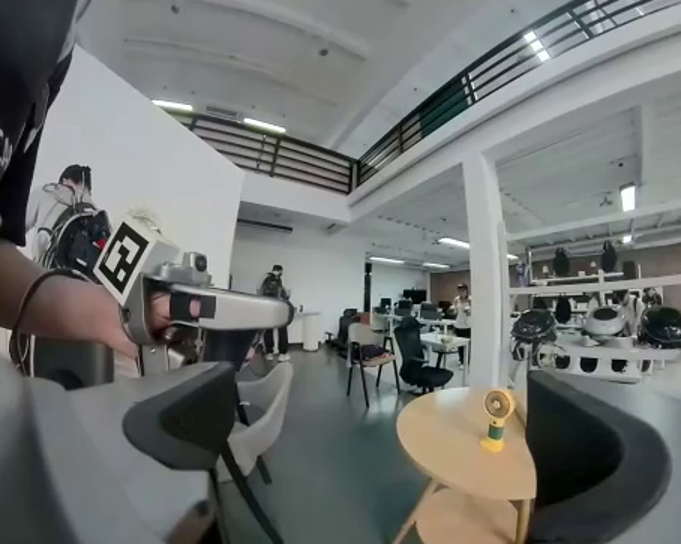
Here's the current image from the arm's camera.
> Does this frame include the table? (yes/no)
Yes.
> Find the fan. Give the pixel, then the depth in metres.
[497, 418], 0.42m
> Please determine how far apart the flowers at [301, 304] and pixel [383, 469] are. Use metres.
No flowers in view.
